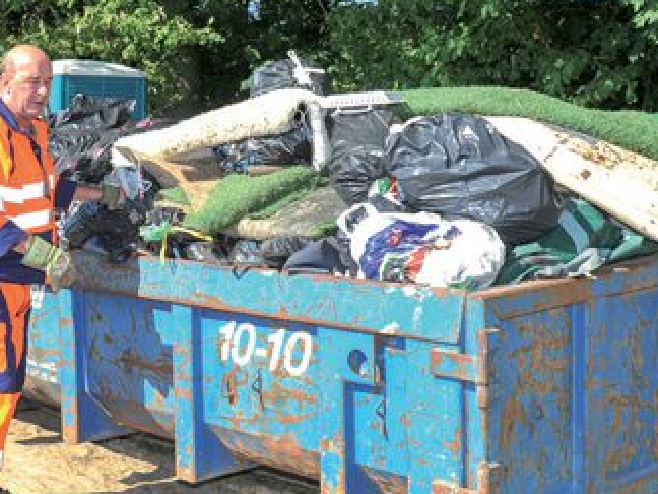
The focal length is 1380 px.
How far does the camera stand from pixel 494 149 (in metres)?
4.28

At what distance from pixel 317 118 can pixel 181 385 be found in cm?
113

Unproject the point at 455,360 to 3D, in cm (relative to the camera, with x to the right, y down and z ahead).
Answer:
(33, 30, 374)

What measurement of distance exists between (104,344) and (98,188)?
588mm

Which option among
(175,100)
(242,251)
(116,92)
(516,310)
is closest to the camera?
(516,310)

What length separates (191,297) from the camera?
4.42 m

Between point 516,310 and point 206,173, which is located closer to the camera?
point 516,310

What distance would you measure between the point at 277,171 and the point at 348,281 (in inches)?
43.6

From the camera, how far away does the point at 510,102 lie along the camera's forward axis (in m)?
4.82

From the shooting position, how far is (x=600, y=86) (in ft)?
38.9

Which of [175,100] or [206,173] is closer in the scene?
[206,173]

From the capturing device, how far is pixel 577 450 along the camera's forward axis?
13.6 feet

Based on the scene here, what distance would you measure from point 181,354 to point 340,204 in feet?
2.58

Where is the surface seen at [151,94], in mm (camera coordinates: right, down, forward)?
(-2004, -1727, 15569)

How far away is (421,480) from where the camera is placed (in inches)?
154

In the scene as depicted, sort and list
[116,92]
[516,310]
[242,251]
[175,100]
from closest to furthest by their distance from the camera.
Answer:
[516,310]
[242,251]
[116,92]
[175,100]

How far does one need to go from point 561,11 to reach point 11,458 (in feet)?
26.8

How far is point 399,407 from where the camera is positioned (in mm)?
3936

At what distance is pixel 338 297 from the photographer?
4.00m

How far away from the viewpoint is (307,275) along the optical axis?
4.11 metres

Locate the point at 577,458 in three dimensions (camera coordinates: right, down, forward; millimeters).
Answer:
(715, 613, 4138)

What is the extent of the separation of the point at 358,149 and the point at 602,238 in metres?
0.87

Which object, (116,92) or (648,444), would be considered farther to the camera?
(116,92)
